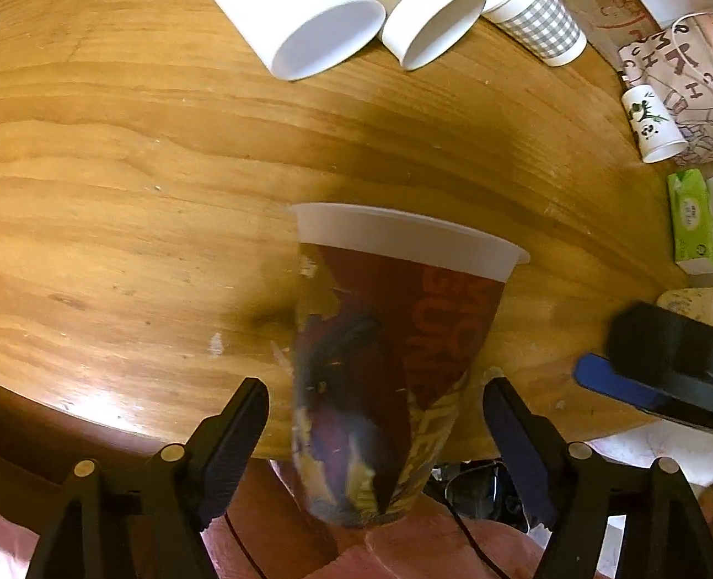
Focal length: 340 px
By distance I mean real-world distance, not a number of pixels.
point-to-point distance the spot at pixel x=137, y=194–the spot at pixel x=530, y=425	18.0 centimetres.
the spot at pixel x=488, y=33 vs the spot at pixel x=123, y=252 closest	The spot at pixel x=123, y=252.
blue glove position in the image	No blue glove visible.
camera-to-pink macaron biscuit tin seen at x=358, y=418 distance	Not in view.
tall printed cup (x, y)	x=383, y=366
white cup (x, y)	x=294, y=7
